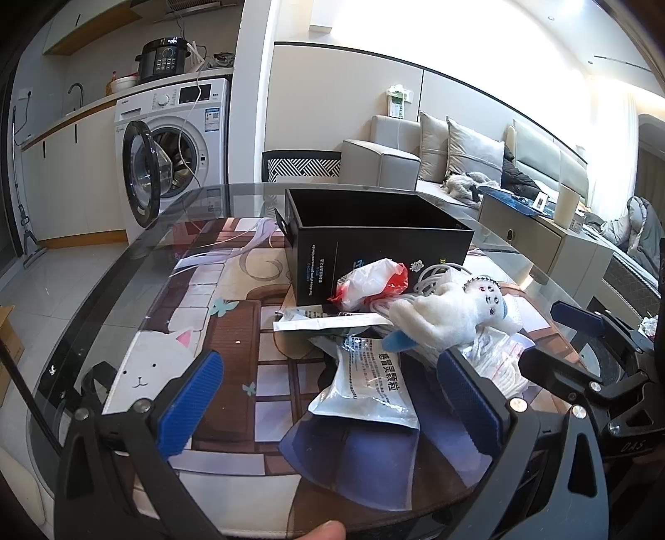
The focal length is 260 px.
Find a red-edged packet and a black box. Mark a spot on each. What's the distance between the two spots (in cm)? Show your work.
Red-edged packet: pixel (384, 278), depth: about 17.7 cm
Black box: pixel (336, 231), depth: about 19.0 cm
Gap in the image plane: about 4.9 cm
Depth gap = 19.0 - 17.7 = 1.3 cm
Distance = sqrt(gap in the image plane^2 + depth gap^2) = sqrt(4.9^2 + 1.3^2) = 5.1 cm
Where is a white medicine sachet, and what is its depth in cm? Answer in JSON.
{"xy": [368, 389], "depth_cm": 14.4}
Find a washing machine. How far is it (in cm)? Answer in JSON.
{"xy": [151, 119], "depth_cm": 77.9}
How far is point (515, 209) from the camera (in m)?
0.676
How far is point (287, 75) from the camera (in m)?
1.239
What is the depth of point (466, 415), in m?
0.078
